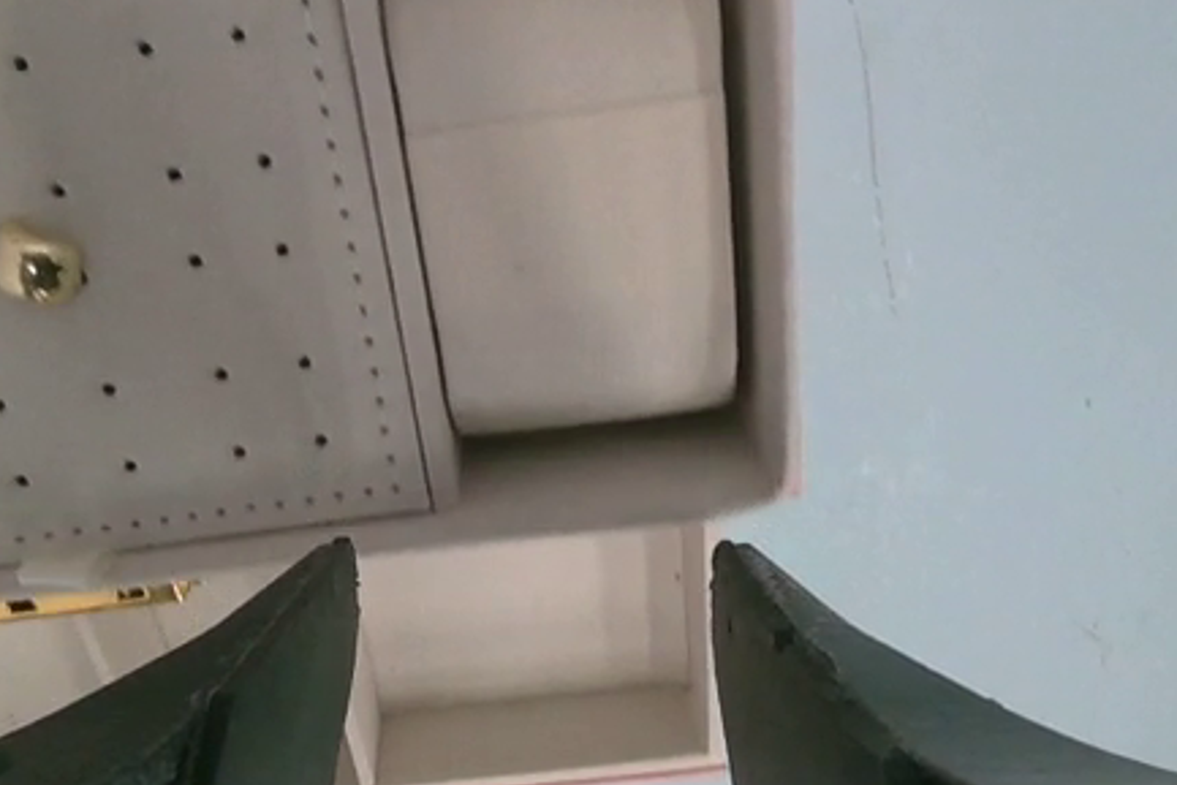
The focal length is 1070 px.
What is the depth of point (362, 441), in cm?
15.7
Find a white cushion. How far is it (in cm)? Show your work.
Location: (564, 169)
Edges: (416, 199), (726, 160)
Size in the image = √((726 - 416)² + (199 - 160)²) = 312 px
True size ≈ 4.2 cm
Depth = focal length × true size / size in the image = 1070 × 4.2 / 312 = 14.4 cm
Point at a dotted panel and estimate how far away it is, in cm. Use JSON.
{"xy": [74, 61], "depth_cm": 13.8}
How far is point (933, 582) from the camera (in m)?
0.258
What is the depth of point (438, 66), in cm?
13.9
